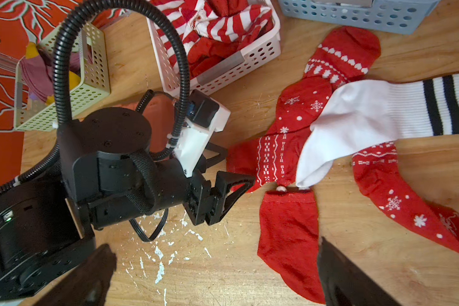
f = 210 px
From the tips of the fingers, how far is it to the white sock at (x=394, y=108)? Answer in a sentence.
I estimate 313 mm.
How far is the plain red sock at (x=289, y=244) from my fingertips? Tell me briefly.
257 mm away.
Distance between end-effector fingertips and the snowflake sock at (x=404, y=205)? Tell me briefly.
Around 253 mm to the snowflake sock at (x=404, y=205).
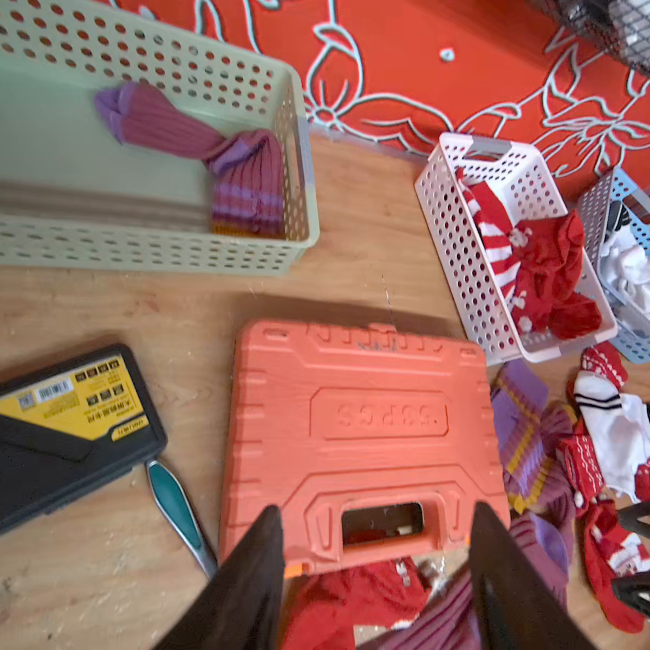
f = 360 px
From the tips of the fingers, how far is it to the green basket at (x=74, y=247)? Answer in a sentence.
I estimate 314 mm.
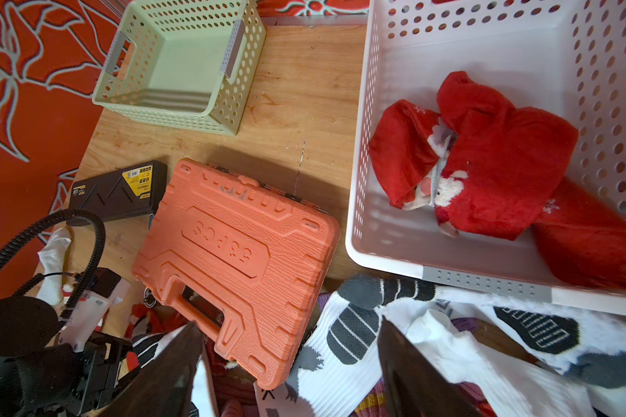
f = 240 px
From the tips of the fingers, how far is it to the white basket at (x=358, y=177)? Answer in a sentence.
I estimate 178 mm.
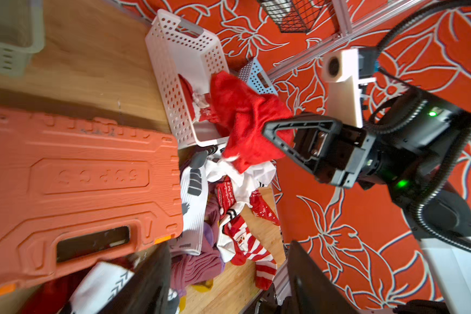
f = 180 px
From the tips of the fingers, how far is it to the white perforated plastic basket at (x=162, y=59)? Answer in a sentence.
I estimate 414 mm.
